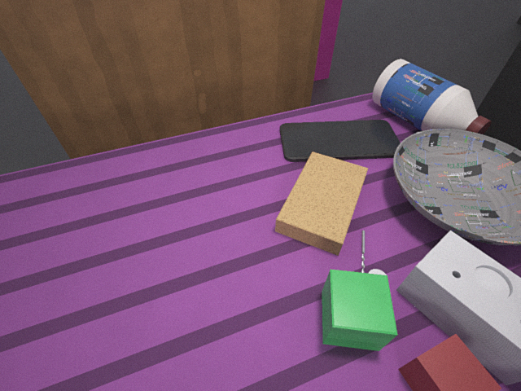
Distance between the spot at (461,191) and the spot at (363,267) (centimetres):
16.7
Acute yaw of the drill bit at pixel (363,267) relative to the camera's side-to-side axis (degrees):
77
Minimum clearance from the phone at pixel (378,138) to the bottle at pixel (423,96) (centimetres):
1.7
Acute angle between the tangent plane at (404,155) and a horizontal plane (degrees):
50
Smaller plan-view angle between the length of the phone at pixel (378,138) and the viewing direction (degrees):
86
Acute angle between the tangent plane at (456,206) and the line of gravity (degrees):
90
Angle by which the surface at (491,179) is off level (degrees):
37
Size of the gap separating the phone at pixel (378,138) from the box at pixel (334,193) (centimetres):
0.5
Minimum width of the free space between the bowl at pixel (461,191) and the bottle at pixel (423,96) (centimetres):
0.7
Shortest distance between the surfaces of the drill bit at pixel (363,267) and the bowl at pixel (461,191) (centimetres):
5.2
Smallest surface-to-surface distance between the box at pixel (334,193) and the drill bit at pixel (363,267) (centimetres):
1.4
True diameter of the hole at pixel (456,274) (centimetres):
0.6
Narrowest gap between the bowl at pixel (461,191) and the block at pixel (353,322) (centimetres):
8.4
